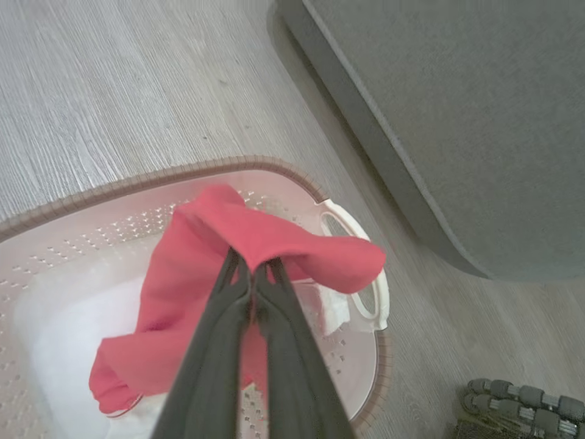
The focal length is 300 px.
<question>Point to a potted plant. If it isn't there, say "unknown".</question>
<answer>unknown</answer>
